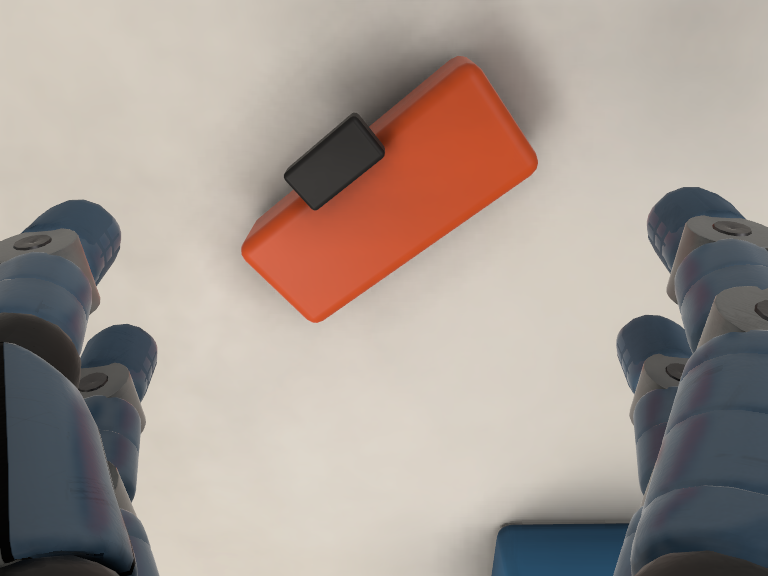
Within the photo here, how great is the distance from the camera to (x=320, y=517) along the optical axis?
0.348 m

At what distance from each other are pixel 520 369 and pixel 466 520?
0.441 feet

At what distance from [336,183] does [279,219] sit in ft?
0.110

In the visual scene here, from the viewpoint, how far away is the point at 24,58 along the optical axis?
20.4 cm

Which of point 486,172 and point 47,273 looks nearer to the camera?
point 47,273

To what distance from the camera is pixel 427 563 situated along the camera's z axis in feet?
1.226

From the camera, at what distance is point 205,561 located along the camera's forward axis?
0.373 metres

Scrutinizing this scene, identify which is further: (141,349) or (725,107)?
(725,107)

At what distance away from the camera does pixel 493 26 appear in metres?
0.197

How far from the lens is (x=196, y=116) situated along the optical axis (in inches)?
8.45

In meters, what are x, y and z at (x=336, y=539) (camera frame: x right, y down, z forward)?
(-0.034, 0.179, 0.360)

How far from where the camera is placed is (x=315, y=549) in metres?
0.366

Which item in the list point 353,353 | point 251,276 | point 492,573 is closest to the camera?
point 251,276

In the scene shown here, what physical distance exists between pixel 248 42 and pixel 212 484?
0.268m

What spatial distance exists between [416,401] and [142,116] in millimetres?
202

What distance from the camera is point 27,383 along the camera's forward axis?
64 millimetres

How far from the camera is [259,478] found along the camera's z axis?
0.328 meters

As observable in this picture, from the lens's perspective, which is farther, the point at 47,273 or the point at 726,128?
the point at 726,128

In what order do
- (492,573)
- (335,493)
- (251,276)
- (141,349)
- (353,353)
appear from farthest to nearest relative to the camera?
(492,573) → (335,493) → (353,353) → (251,276) → (141,349)

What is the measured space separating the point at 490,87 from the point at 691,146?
0.347 ft

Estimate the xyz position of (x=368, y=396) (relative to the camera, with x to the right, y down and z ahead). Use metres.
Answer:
(-0.009, 0.063, 0.293)

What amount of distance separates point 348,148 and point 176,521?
30.3cm

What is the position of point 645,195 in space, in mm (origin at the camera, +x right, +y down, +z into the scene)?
(120, -43, 232)
